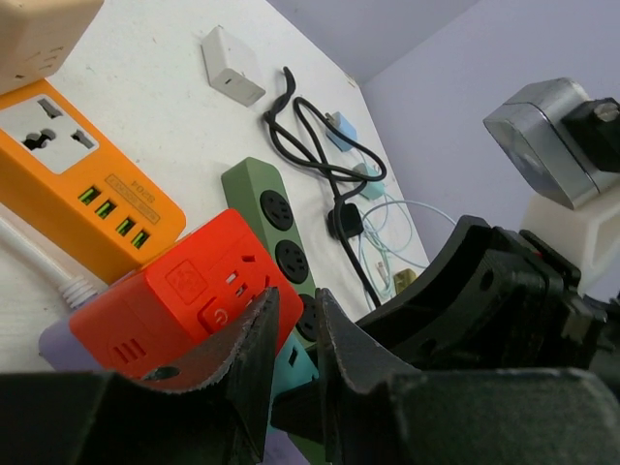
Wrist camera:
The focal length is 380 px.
(1) Which of the image's two halves, left or right, should you print if you want the red cube socket out of the print?
[A] right
[B] left
Solution: A
(2) If the gripper shifted slightly left, as seen from its camera, would its distance to the white adapter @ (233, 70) become smaller or larger?
[A] larger
[B] smaller
Solution: B
(3) In which direction, left or right, would the red cube socket travel across the frame if it were brought toward the middle?
[A] right
[B] left
Solution: A
